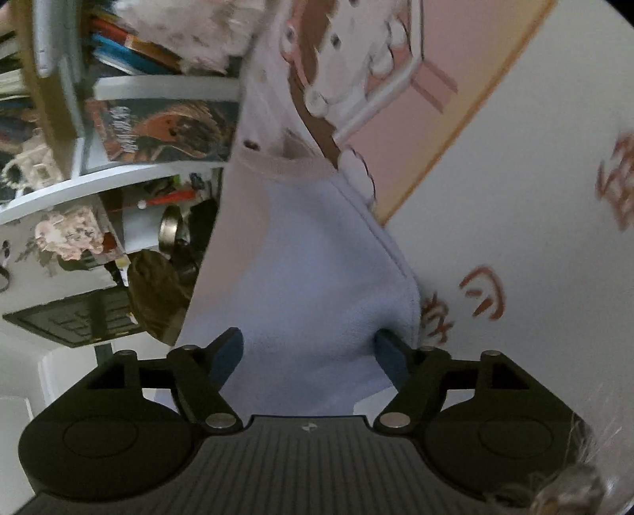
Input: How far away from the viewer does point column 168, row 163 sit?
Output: 48.2cm.
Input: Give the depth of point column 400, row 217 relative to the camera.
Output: 15.8cm.
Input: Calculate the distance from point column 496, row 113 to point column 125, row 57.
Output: 50.4cm.
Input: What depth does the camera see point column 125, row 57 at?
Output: 31.6cm.
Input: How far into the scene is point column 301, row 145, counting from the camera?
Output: 24.4cm.
